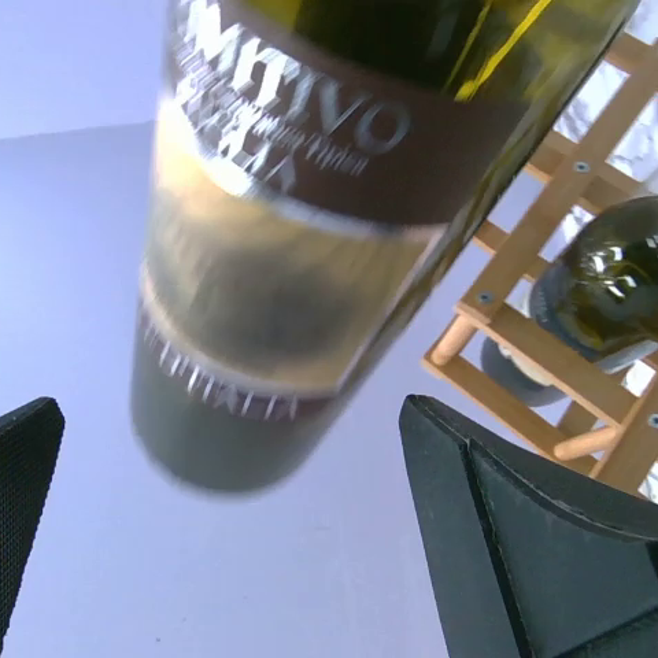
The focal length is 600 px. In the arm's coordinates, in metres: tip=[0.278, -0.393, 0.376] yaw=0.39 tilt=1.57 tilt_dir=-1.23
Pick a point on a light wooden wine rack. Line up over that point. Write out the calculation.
Light wooden wine rack: at (643, 439)
Spot straight below the gripper: (239, 411)
Gap right in the picture ~ 0.148 m
Gap up in the picture ~ -0.074 m
Picture right, in the arm's axes = (cos(yaw), sin(yaw)) = (cos(0.39), sin(0.39)) = (0.925, 0.380)
Picture up, in the arm's axes = (-sin(yaw), cos(yaw)) = (-0.380, 0.925)
Move = gap right * picture right + gap up * picture up = 0.148 * (0.925, 0.380) + (-0.074) * (-0.380, 0.925) = (0.165, -0.012) m
New position = tip + move = (0.278, -0.393) + (0.165, -0.012) = (0.443, -0.405) m
Distance to move = sqrt(0.165**2 + (-0.012)**2) = 0.165 m
Lined up before moving (within 0.02 m)? 0.165 >= 0.02, so no
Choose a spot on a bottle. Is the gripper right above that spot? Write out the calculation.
Bottle: at (357, 115)
Spot straight below the gripper: (239, 411)
Gap right in the picture ~ -0.077 m (as if seen from straight overhead; perspective puts the point's pixel right of the landing spot)
Gap up in the picture ~ 0.004 m
Picture right, in the arm's axes = (cos(yaw), sin(yaw)) = (cos(0.39), sin(0.39)) = (0.925, 0.380)
Picture up, in the arm's axes = (-sin(yaw), cos(yaw)) = (-0.380, 0.925)
Move = gap right * picture right + gap up * picture up = -0.077 * (0.925, 0.380) + 0.004 * (-0.380, 0.925) = (-0.073, -0.026) m
New position = tip + move = (0.278, -0.393) + (-0.073, -0.026) = (0.205, -0.419) m
Distance to move = sqrt((-0.073)**2 + (-0.026)**2) = 0.077 m
Lined up (within 0.02 m)? 0.077 >= 0.02, so no
